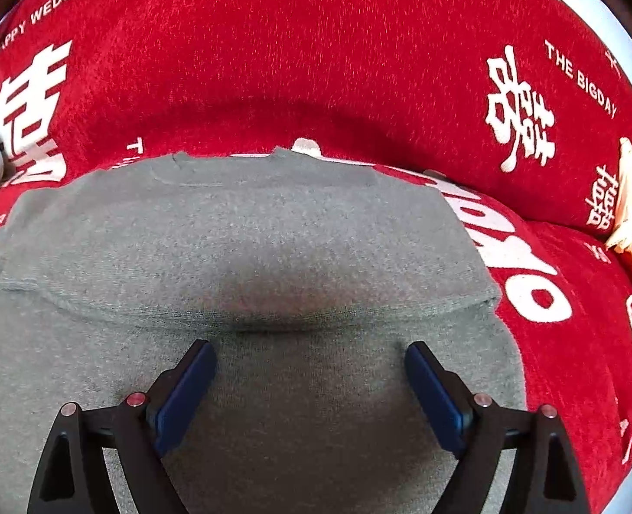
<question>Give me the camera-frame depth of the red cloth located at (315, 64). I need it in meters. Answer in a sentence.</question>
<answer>In this image, the depth of the red cloth located at (315, 64) is roughly 0.238 m.</answer>
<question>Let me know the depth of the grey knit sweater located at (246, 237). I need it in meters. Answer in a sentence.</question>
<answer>The grey knit sweater located at (246, 237) lies at roughly 0.167 m from the camera.</answer>
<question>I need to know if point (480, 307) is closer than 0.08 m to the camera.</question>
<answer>no</answer>
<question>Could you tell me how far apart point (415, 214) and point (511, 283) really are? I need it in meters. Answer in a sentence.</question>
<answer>The distance of point (415, 214) from point (511, 283) is about 0.107 m.</answer>
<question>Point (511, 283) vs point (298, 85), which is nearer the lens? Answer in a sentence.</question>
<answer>When point (511, 283) and point (298, 85) are compared by distance to the camera, the closer is point (511, 283).</answer>
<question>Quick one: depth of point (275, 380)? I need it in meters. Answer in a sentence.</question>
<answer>The distance between the lens and point (275, 380) is 0.105 m.</answer>
